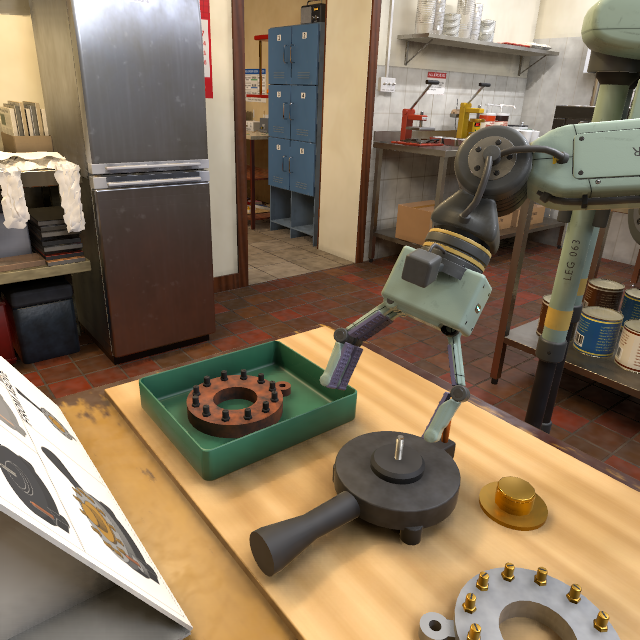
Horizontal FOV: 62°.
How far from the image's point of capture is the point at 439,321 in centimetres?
48.4

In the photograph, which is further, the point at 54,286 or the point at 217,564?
the point at 54,286

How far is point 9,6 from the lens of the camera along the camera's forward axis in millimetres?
2271

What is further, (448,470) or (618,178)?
(448,470)

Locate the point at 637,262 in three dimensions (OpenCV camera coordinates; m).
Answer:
(2.202, -0.399, 3.708)

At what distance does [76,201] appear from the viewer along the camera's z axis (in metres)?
2.10

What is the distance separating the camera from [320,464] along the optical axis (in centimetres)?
64.4

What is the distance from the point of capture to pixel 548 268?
4126mm

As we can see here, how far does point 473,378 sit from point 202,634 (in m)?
2.15

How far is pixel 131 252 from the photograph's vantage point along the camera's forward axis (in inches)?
88.72

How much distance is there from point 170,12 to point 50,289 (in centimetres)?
125.6

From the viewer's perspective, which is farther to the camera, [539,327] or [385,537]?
[539,327]

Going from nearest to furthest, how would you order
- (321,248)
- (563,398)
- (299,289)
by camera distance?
1. (563,398)
2. (299,289)
3. (321,248)

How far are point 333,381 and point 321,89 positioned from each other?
154.15 inches

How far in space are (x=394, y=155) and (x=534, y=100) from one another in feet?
5.34

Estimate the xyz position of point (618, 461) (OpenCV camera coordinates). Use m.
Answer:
(1.070, 0.507, 1.917)

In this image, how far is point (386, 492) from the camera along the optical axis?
0.54m

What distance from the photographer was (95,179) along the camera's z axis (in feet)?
6.80

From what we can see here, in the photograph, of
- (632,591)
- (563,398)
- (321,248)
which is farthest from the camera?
(321,248)

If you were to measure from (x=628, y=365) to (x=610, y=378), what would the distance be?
12.0cm

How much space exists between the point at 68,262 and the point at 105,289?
7.16 inches

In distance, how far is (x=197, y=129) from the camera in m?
2.26

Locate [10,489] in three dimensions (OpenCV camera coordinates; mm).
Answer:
(-198, 109, 342)
